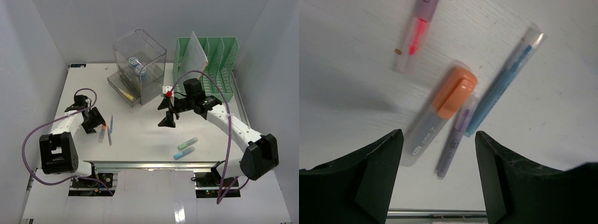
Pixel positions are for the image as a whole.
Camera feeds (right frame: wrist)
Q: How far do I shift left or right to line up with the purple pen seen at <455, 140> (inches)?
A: right by 0.7
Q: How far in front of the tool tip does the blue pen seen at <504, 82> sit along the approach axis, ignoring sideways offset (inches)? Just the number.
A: 1.9
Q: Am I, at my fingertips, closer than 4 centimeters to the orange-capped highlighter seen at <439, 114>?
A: yep
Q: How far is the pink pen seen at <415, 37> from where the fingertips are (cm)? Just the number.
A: 7.5
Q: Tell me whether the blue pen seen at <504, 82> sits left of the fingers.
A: nope
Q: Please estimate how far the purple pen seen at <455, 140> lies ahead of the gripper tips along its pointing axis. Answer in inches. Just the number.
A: 0.9
